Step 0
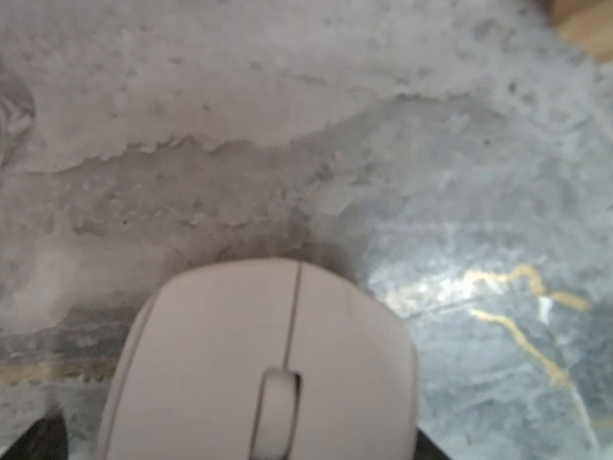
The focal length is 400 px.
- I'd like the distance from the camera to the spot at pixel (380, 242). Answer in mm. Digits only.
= 85
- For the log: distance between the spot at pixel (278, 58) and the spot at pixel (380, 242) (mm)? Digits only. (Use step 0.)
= 39
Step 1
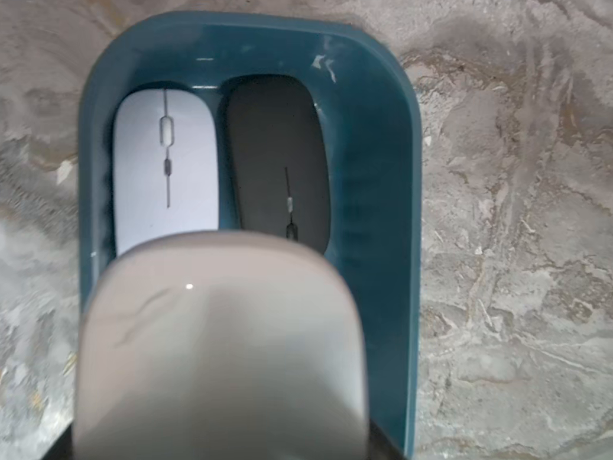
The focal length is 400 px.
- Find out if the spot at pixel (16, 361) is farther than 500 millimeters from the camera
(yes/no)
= No
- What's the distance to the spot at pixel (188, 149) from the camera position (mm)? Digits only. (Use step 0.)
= 70
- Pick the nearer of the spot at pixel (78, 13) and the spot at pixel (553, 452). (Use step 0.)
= spot at pixel (78, 13)
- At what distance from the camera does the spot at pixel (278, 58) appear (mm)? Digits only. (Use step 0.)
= 68
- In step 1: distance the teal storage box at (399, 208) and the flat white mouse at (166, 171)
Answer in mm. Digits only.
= 124
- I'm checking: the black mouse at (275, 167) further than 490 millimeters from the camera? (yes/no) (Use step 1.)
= No
